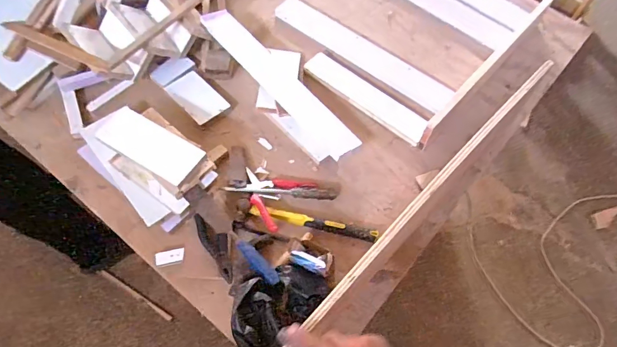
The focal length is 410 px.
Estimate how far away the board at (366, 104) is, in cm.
96.3
